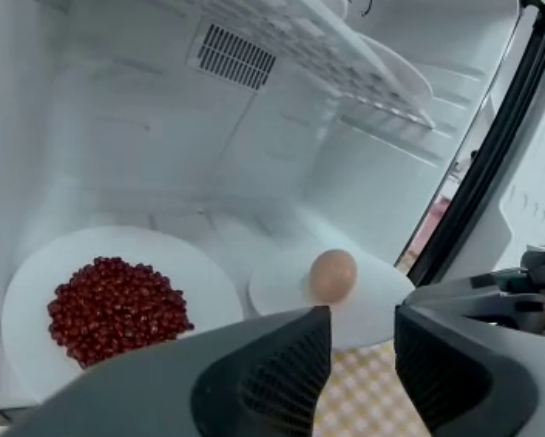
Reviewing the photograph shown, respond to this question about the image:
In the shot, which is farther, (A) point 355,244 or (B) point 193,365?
(A) point 355,244

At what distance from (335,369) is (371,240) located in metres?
0.170

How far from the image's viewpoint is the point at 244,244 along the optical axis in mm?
275

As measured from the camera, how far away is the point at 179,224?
270 millimetres

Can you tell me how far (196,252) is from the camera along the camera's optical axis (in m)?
0.211

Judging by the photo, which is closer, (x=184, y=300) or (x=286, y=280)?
(x=184, y=300)

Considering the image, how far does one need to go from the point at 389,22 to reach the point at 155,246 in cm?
40.9

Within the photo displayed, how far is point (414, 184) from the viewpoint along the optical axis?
0.808 feet

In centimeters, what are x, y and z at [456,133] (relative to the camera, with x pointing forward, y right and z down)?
(19.8, 20.4, -9.8)

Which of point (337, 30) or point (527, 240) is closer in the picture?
point (337, 30)

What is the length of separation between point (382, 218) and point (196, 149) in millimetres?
250

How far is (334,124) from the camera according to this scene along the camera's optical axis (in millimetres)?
345

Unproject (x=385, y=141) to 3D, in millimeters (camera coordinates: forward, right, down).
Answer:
(275, 146, -104)

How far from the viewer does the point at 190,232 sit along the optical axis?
264 millimetres

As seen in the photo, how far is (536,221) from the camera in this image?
24.3 cm

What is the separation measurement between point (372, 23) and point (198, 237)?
379 mm

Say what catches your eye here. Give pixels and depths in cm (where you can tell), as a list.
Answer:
- white plate (278, 286): 22.9 cm
- brown egg (332, 274)

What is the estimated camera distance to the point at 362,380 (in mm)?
211
